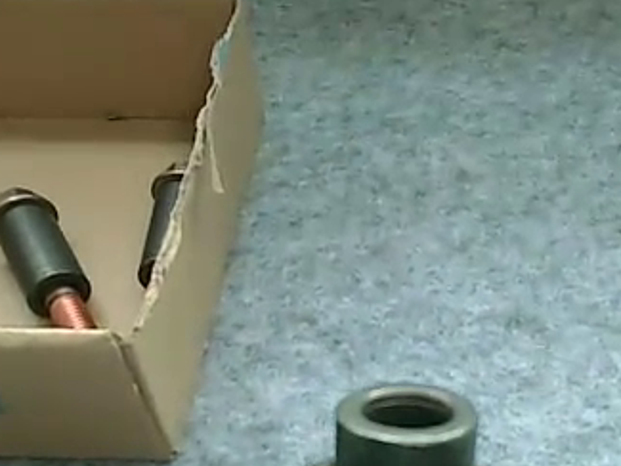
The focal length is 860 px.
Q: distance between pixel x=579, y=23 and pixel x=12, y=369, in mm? 263 millimetres
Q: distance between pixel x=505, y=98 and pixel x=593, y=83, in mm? 36 millimetres
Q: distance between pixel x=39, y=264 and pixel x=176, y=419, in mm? 67 millimetres
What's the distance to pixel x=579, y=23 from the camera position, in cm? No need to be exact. 36 centimetres
